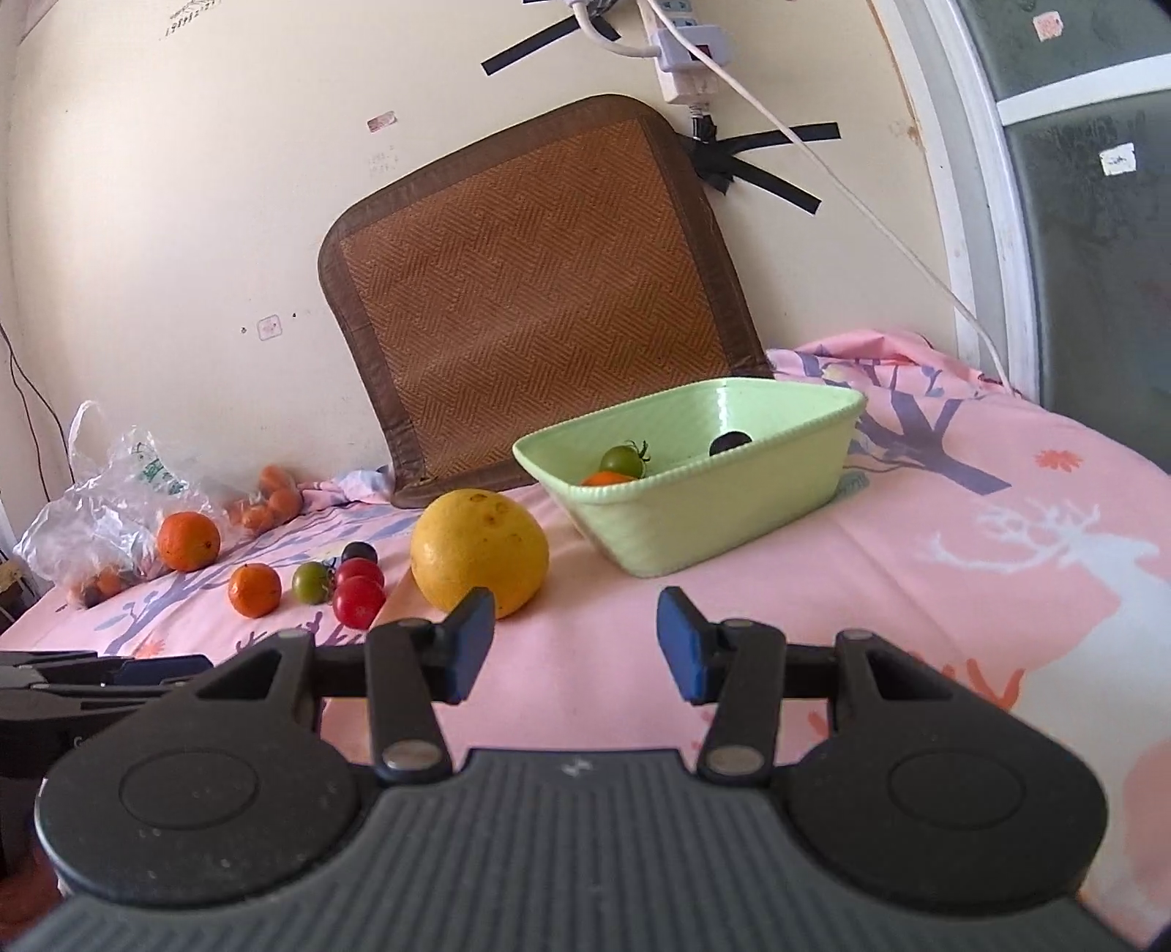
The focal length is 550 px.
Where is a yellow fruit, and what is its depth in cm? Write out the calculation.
Location: (480, 550)
Edges: (410, 544), (549, 560)
Size in pixels = sqrt((549 - 410)^2 + (560 - 544)^2) = 140 px
Physical size ≈ 6.5 cm
Depth = focal length * physical size / size in pixels = 550 * 6.5 / 140 = 25.5 cm
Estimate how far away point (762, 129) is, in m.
0.442
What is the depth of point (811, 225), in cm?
47.1
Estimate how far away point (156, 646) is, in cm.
29.6
